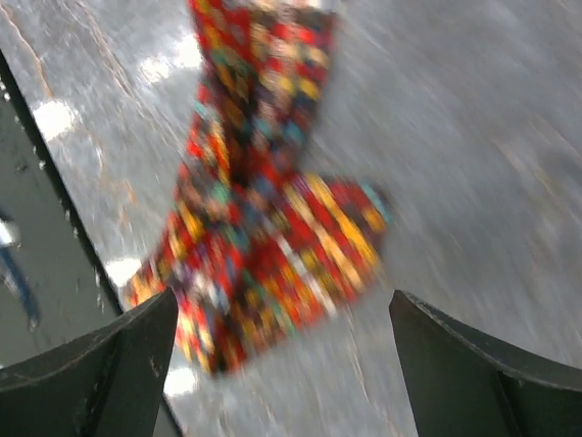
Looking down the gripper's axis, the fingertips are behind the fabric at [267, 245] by 6cm.
